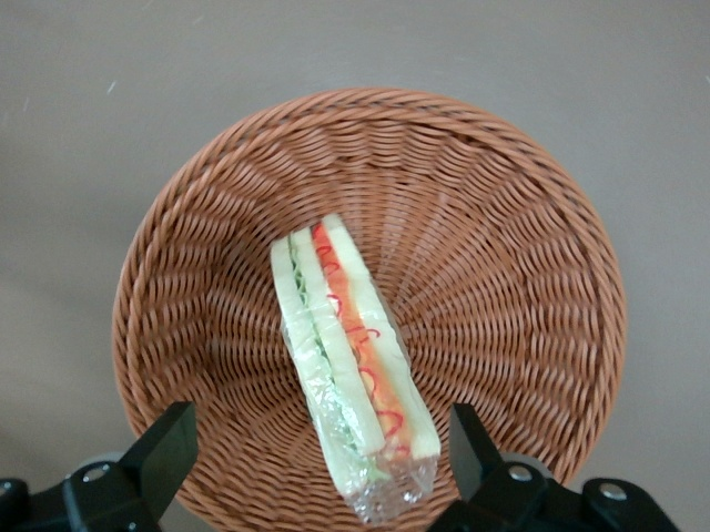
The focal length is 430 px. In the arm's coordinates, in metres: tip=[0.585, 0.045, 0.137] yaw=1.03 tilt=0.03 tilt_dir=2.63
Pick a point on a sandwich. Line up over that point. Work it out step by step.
Sandwich: pixel (346, 355)
Going straight down, the gripper lands at: (331, 376)
Error right in the image ≈ 0.007 m
Error up in the image ≈ 0.008 m
Image right, in the arm's axes = (cos(yaw), sin(yaw)) = (cos(1.03), sin(1.03)) = (0.515, 0.857)
Image up, in the arm's axes = (-sin(yaw), cos(yaw)) = (-0.857, 0.515)
Move = error right * image right + error up * image up = 0.007 * (0.515, 0.857) + 0.008 * (-0.857, 0.515) = (-0.003, 0.010) m
Target = tip + move = (0.585, 0.045) + (-0.003, 0.010) = (0.582, 0.055) m
Length of the move = sqrt((-0.003)^2 + 0.010^2) = 0.010 m
Lined up before the move (within 0.02 m)? 0.010 < 0.02, so yes
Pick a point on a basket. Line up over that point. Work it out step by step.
Basket: pixel (499, 222)
Going straight down, the gripper lands at: (331, 376)
Error right in the image ≈ 0.103 m
Error up in the image ≈ 0.067 m
Image right, in the arm's axes = (cos(yaw), sin(yaw)) = (cos(1.03), sin(1.03)) = (0.515, 0.857)
Image up, in the arm's axes = (-sin(yaw), cos(yaw)) = (-0.857, 0.515)
Move = error right * image right + error up * image up = 0.103 * (0.515, 0.857) + 0.067 * (-0.857, 0.515) = (-0.004, 0.123) m
Target = tip + move = (0.585, 0.045) + (-0.004, 0.123) = (0.581, 0.168) m
Length of the move = sqrt((-0.004)^2 + 0.123^2) = 0.123 m
Lined up before the move (within 0.02 m)? 0.123 >= 0.02, so no
